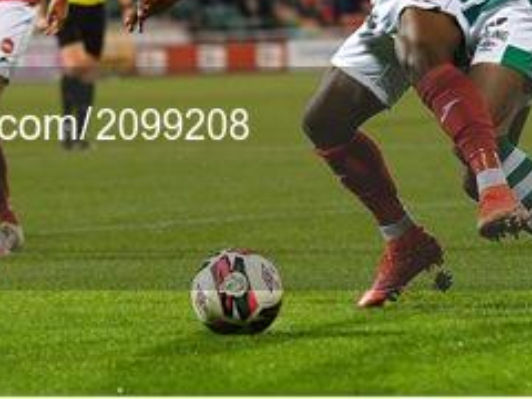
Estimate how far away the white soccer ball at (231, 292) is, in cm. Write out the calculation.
Opposite edges: (189, 292), (284, 292)
Actual span ≈ 33.7 cm
Span in the image = 284 - 189 = 95 px
Focal length ≈ 2090 px
Distance = focal length * actual span / span in the image = 2090 * 33.7 / 95 = 741.4 cm
